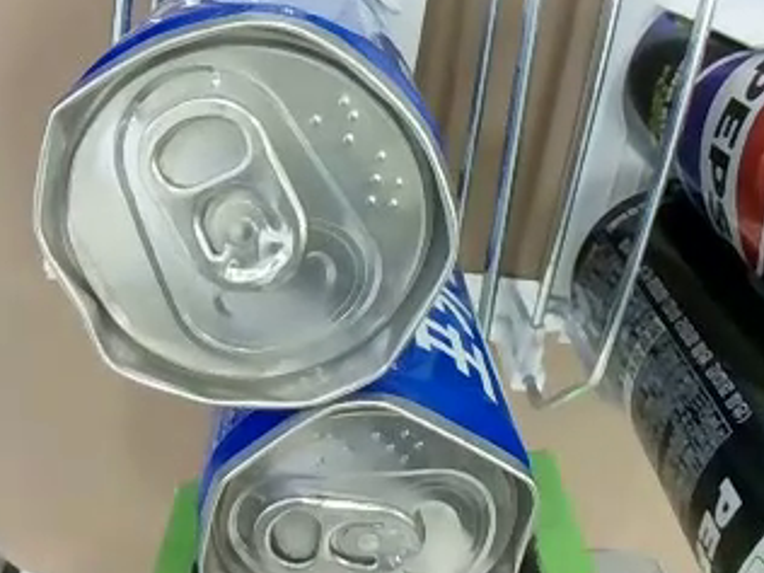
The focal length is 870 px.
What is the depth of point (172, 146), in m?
0.099
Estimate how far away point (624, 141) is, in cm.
24.1
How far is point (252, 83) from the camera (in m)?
0.097
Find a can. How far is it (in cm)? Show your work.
Position in the image: (245, 216)
Edge pixels: (141, 29), (373, 377)
Size in the image = √((373 - 141)² + (377 - 29)²) = 418 px
Real size ≈ 5.1 cm
Depth = focal length × real size / size in the image = 870 × 5.1 / 418 = 10.6 cm
